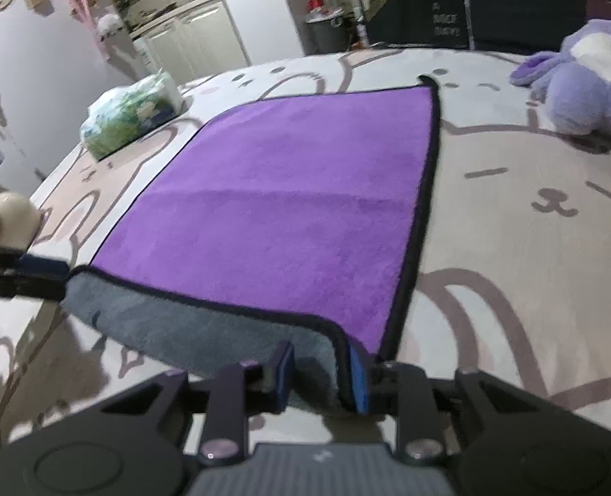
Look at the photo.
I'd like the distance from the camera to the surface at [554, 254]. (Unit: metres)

0.171 metres

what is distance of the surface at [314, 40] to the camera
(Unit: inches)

77.2 inches

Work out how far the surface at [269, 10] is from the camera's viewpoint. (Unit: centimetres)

177.5 centimetres

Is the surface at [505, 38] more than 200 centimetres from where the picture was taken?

no

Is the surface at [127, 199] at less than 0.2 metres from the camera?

no

